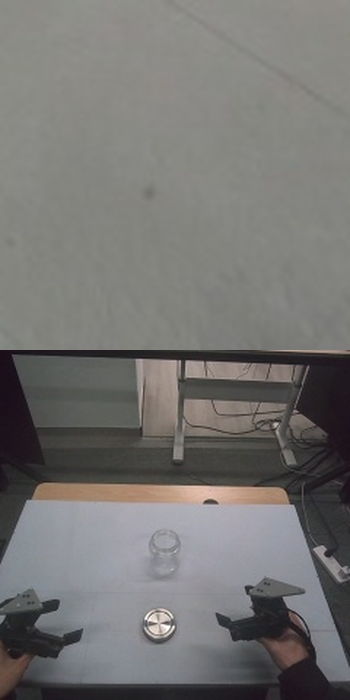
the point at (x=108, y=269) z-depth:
18 centimeters.
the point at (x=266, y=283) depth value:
17 centimeters.
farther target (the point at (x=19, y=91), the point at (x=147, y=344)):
The point at (x=19, y=91).
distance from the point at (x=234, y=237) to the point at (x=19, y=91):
7 centimeters.
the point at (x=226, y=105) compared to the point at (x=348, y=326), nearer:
The point at (x=348, y=326).
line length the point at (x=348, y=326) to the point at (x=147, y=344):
4 centimeters.
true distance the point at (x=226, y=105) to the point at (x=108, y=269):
5 centimeters.
